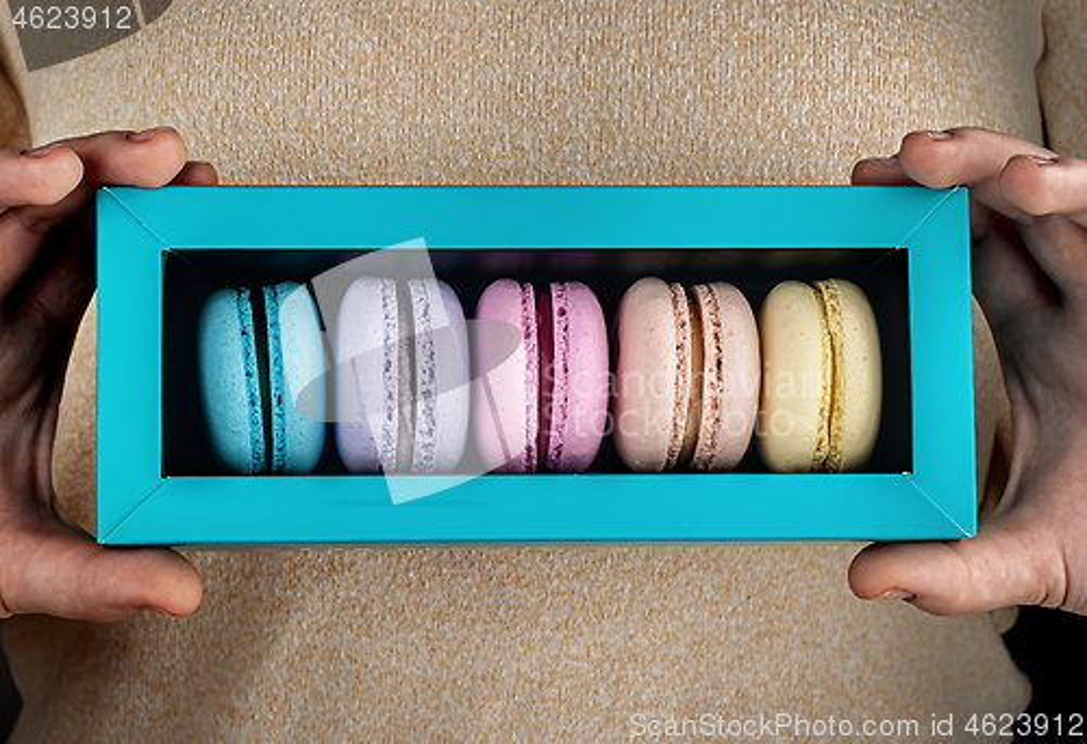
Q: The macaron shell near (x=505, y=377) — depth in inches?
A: 9.0
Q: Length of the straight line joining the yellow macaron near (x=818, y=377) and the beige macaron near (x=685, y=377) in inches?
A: 1.2
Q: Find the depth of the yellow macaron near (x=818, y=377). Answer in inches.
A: 9.2
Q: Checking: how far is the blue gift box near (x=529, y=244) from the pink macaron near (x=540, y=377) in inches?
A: 1.3
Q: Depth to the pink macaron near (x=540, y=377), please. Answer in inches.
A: 9.3
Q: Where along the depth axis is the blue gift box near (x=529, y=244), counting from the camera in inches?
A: 8.8
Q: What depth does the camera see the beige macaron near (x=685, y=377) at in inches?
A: 9.2
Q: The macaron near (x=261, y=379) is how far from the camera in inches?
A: 9.3
